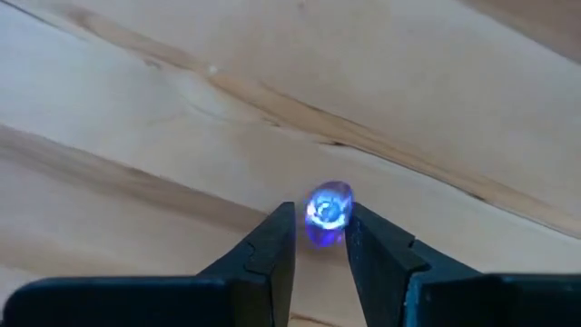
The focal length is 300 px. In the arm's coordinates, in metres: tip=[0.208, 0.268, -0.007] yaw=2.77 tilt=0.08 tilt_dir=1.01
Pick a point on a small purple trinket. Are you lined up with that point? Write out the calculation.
Small purple trinket: pixel (328, 211)
Where the gripper would land: (323, 214)
Offset right in the image ~ 0.001 m
Offset up in the image ~ 0.005 m
Image right, in the arm's axes = (cos(yaw), sin(yaw)) = (cos(2.77), sin(2.77)) = (-0.932, 0.363)
Image up, in the arm's axes = (-sin(yaw), cos(yaw)) = (-0.363, -0.932)
Move = offset right * image right + offset up * image up = 0.001 * (-0.932, 0.363) + 0.005 * (-0.363, -0.932) = (-0.003, -0.004) m
New position = tip + move = (0.208, 0.268) + (-0.003, -0.004) = (0.205, 0.264) m
Length of the move = sqrt((-0.003)**2 + (-0.004)**2) = 0.005 m
Lined up (within 0.02 m)? 0.005 < 0.02, so yes
